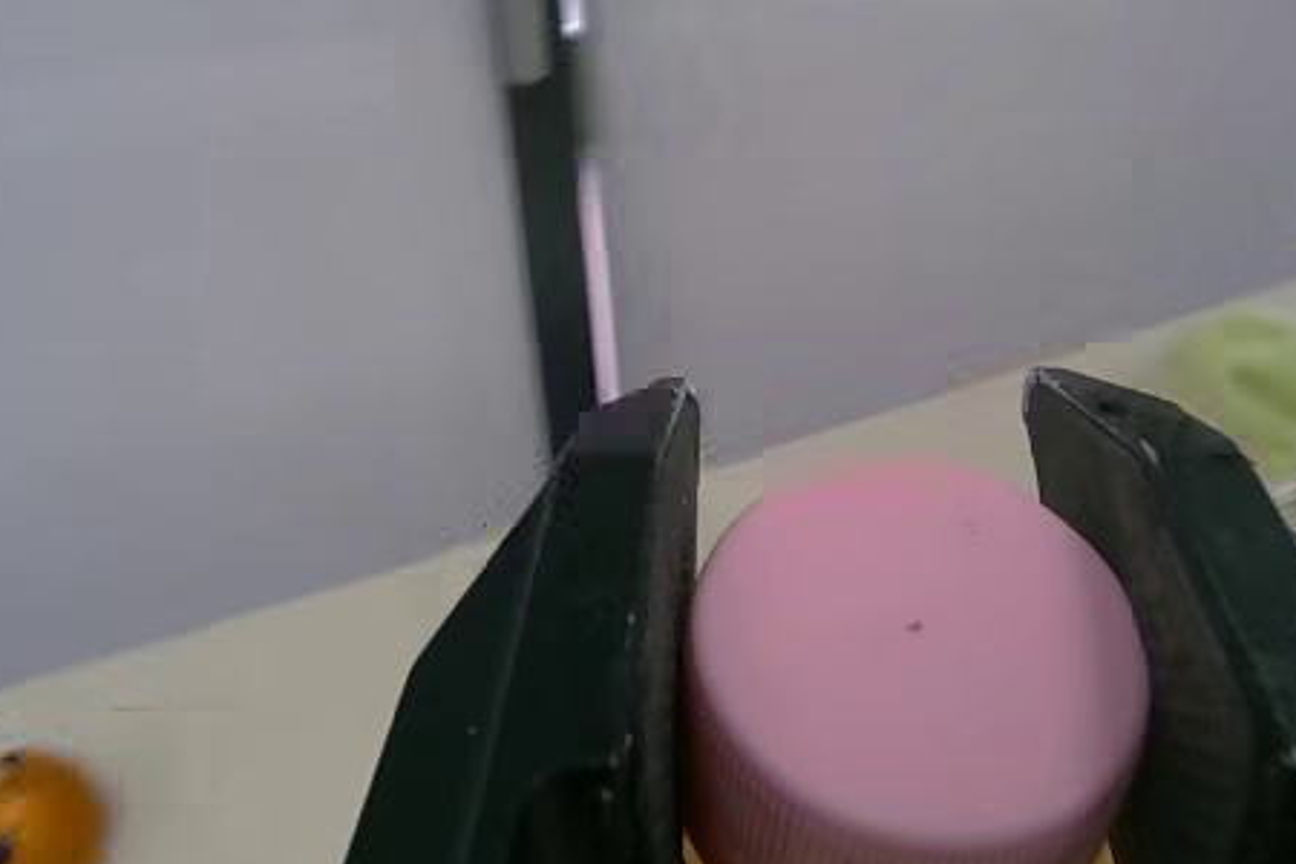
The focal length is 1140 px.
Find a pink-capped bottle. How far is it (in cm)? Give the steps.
Pixel: (920, 669)
Edge pixels: (689, 722), (1144, 728)
Size in pixels = sqrt((1144 - 689)**2 + (728 - 722)**2) = 455 px
Physical size ~ 2.8 cm
Distance from the camera = focal length * physical size / size in pixels = 1140 * 2.8 / 455 = 7.0 cm
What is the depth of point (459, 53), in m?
0.655
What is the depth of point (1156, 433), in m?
0.080
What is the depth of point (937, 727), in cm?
6.9
